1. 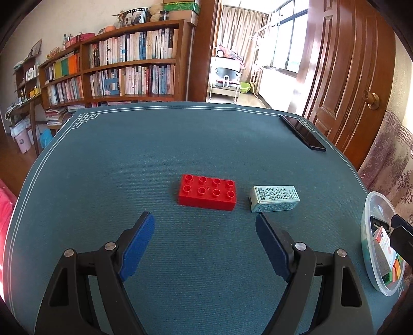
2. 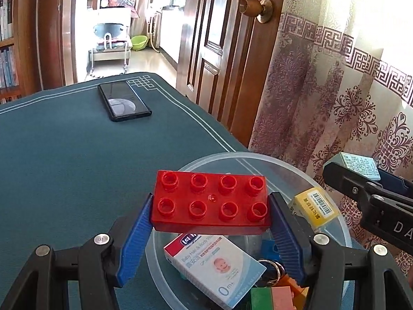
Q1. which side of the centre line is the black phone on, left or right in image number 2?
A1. left

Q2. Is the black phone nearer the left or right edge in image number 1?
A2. right

